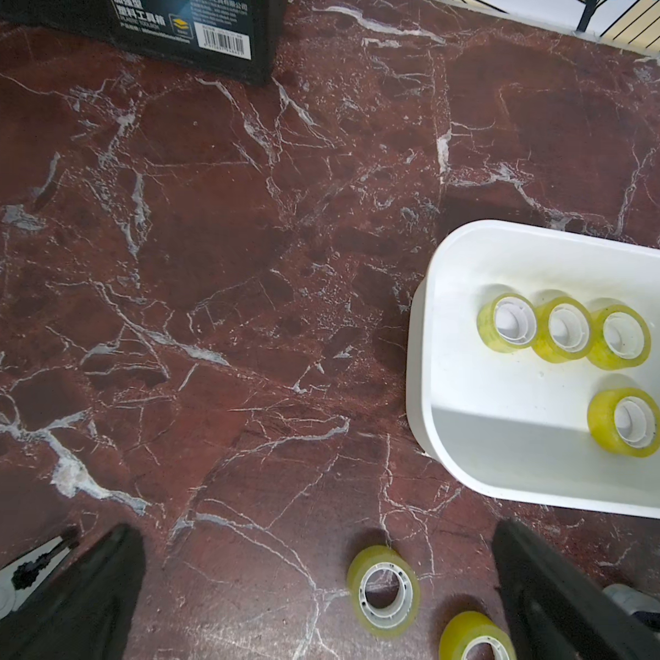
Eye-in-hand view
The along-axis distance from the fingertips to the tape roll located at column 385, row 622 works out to 7.1 cm.
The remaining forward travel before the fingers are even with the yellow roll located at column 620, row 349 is 19.4 cm.
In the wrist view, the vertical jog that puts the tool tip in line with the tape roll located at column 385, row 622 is 17.9 cm down.
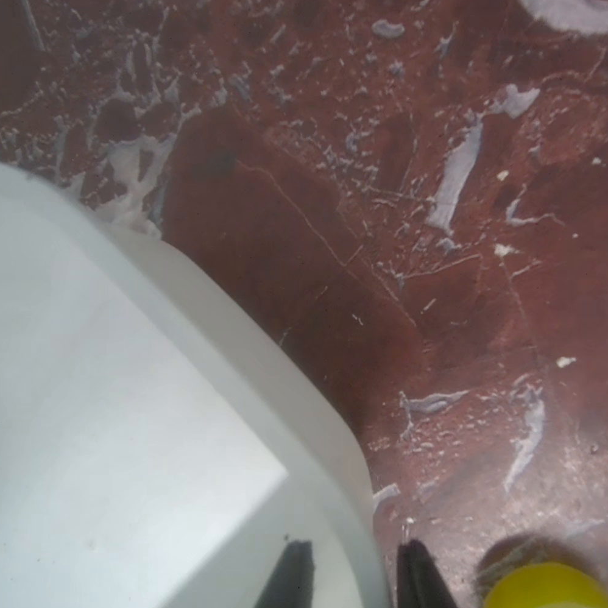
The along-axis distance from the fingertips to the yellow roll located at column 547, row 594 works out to 2.1 cm.
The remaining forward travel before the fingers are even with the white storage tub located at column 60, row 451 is 6.1 cm.
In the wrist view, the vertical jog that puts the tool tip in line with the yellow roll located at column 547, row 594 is 4.3 cm down.
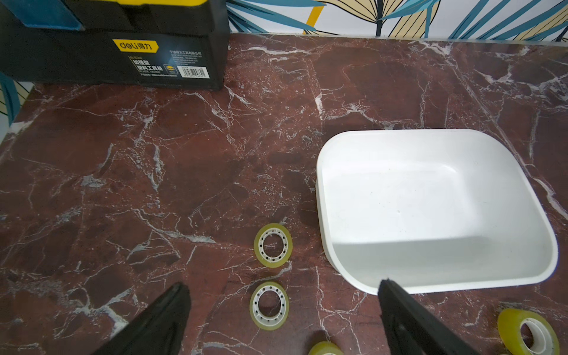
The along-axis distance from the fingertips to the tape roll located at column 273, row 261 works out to 10.1 cm.
